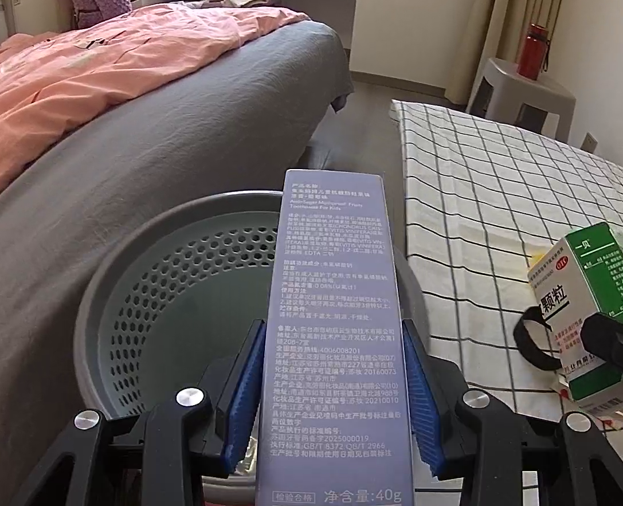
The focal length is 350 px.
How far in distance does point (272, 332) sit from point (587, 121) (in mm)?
1526

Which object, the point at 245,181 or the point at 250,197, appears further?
the point at 245,181

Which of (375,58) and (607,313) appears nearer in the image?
(607,313)

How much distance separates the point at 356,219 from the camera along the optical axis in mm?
137

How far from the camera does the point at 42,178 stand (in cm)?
30.7

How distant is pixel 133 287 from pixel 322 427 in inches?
10.45

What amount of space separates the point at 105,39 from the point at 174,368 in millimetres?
817

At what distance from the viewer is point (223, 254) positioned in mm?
361

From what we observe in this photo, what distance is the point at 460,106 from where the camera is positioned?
168.0 centimetres

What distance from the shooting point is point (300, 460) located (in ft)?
0.267

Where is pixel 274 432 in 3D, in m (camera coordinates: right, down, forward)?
(-0.011, 0.048, 0.086)

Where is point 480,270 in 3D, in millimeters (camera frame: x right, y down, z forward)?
(157, 16, 301)

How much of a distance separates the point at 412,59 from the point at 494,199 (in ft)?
5.645

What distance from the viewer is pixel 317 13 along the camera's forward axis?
197.3 cm

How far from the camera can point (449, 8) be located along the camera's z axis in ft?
4.714

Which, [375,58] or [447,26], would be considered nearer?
[447,26]

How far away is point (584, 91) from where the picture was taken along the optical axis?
1.023 metres
